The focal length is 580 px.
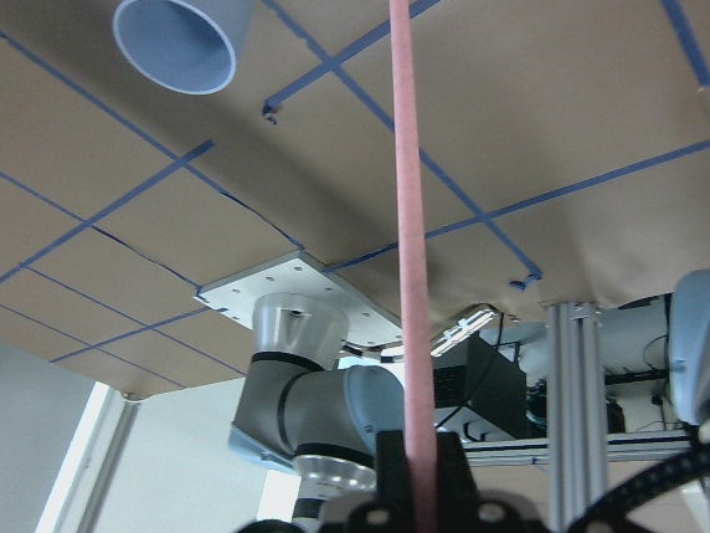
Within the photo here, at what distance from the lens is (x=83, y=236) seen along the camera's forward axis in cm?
83.2

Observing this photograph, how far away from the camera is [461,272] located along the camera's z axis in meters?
0.740

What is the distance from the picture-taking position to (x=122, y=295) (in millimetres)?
982

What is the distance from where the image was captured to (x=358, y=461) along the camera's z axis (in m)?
0.663

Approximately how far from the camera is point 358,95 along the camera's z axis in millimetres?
521

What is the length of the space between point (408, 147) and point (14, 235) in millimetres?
870

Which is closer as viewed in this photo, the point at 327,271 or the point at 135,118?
the point at 135,118

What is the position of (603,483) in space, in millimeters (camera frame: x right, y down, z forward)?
(275, 240, 632)

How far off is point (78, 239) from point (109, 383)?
71.9 cm

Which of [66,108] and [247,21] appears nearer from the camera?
[247,21]

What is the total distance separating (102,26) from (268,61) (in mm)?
148

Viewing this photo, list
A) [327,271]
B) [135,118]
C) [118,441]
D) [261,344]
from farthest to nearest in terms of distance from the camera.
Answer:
[118,441]
[261,344]
[327,271]
[135,118]

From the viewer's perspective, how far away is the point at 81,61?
54.7 centimetres

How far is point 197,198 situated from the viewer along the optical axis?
27.68 inches

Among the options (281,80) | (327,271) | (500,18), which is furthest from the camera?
(327,271)

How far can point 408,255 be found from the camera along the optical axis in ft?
0.540

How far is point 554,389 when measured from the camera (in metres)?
0.710

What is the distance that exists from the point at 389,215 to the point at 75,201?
41.4cm

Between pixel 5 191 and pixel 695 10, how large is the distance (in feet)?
2.610

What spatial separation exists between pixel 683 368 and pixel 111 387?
4.530 ft

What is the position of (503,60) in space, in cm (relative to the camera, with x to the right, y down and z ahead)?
(12.0, -16.6, 46.1)

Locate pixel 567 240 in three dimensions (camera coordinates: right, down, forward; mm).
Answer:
(239, -29, 643)

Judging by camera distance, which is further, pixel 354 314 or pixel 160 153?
pixel 354 314
